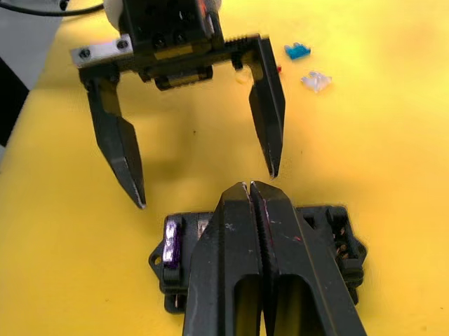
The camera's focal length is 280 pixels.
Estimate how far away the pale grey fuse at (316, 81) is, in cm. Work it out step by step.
Actual size ~ 1.9 cm
Opposite edges: (306, 76), (326, 86)
Size in pixels = sqrt((326 - 306)**2 + (86 - 76)**2) = 22 px
Depth = focal length * actual size / size in pixels = 280 * 1.9 / 22 = 24.2 cm
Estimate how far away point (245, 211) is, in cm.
7.1
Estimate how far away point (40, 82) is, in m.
0.249
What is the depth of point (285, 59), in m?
0.245
